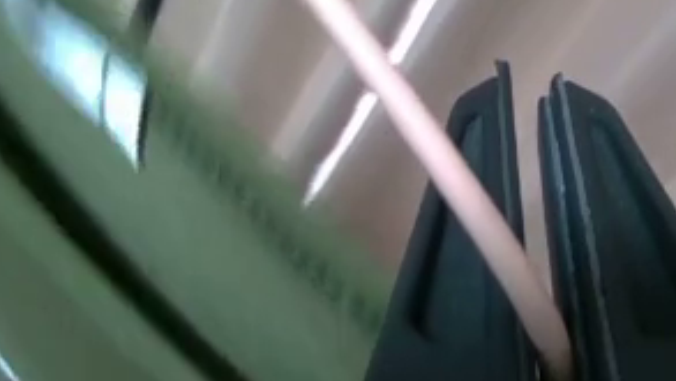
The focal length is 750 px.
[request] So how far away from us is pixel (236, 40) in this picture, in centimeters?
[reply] 94.7 cm
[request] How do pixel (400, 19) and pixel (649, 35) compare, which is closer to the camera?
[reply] pixel (649, 35)
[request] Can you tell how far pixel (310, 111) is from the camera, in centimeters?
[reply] 91.8 cm
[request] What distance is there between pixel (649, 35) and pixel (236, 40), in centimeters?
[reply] 53.9 cm
